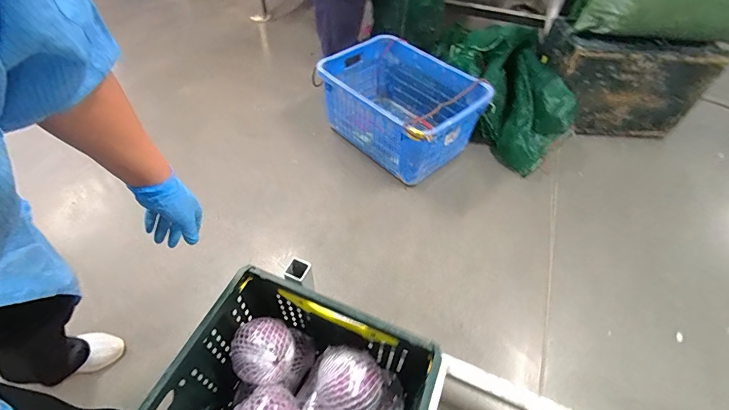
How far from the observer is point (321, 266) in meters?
1.211

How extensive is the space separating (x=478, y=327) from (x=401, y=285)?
0.263 metres

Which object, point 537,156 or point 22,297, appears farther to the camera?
point 537,156

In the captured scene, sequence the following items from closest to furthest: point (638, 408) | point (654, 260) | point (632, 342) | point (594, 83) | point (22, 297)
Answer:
point (22, 297) → point (638, 408) → point (632, 342) → point (654, 260) → point (594, 83)

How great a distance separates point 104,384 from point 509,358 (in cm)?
112.4

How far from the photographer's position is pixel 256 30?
7.724ft

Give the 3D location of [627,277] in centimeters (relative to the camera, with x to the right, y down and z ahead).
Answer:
(89.6, 24.7, 125.5)

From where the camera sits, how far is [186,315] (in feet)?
3.550

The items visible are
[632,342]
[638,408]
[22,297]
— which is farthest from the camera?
[632,342]

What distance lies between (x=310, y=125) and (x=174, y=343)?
1066 millimetres

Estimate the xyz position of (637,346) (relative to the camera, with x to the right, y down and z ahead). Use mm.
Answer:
(822, 427, 1110)

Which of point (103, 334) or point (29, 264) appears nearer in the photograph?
point (29, 264)

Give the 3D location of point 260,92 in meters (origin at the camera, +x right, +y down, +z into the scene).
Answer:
(-0.563, -0.609, 1.933)

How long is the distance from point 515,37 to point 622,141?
2.391 ft

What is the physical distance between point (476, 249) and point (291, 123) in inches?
40.30

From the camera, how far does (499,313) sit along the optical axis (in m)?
1.144

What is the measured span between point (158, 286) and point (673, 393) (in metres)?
1.541

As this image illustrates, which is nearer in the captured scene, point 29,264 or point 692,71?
point 29,264

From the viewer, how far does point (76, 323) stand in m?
1.003

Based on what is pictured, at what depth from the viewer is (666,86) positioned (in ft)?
4.726

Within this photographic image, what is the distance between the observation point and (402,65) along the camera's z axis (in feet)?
5.340

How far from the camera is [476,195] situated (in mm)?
1436

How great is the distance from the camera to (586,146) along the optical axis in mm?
1783
